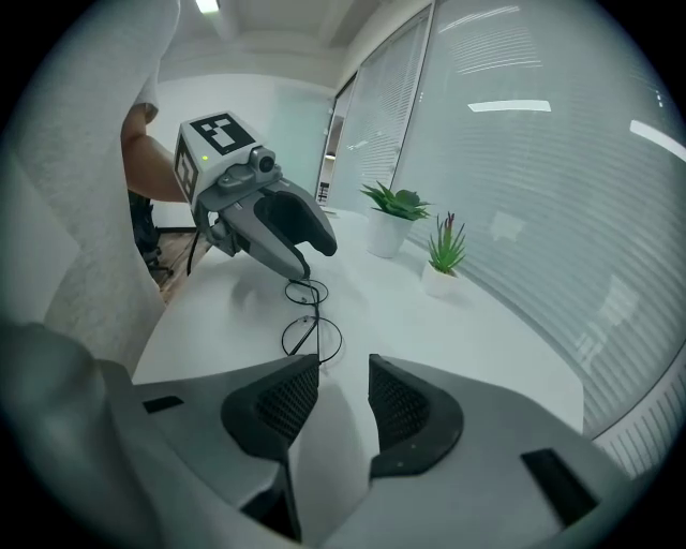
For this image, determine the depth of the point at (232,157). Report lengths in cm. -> About 11.3 cm from the camera.
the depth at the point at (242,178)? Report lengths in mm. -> Looks like 129 mm.
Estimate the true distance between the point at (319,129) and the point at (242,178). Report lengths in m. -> ~2.654 m
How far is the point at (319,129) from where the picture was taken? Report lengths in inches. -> Looks like 73.0 in.
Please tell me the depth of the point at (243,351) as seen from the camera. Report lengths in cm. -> 12.0 cm.
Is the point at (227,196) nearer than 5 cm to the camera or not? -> No.
